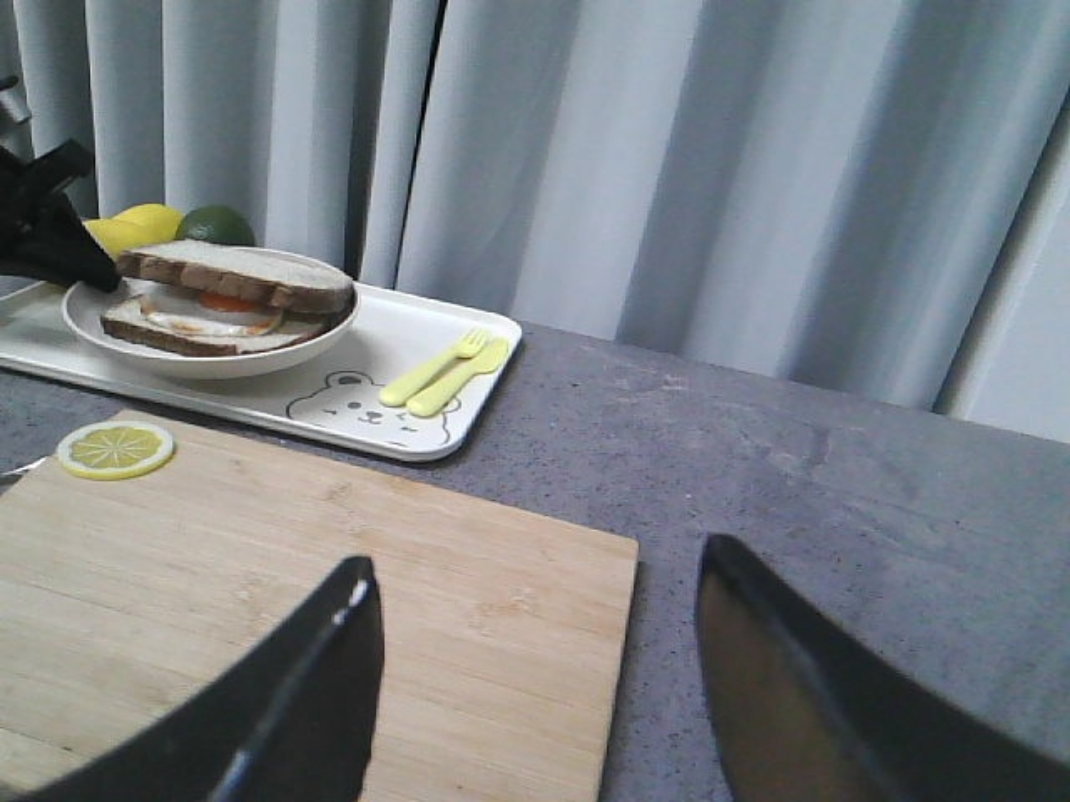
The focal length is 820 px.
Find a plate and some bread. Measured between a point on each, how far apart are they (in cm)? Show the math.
Plate: at (84, 301), depth: about 58.2 cm
Bread: at (273, 279), depth: about 58.8 cm
Offset in the image plane: about 13.0 cm
Depth offset = 58.8 - 58.2 = 0.6 cm
Total distance = sqrt(offset in the image plane^2 + depth offset^2) = sqrt(13.0^2 + 0.6^2) = 13.0 cm
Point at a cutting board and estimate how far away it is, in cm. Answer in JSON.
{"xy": [142, 583], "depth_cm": 38.2}
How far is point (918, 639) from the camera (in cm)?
46.1
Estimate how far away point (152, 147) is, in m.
0.856
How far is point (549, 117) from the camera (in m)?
0.772
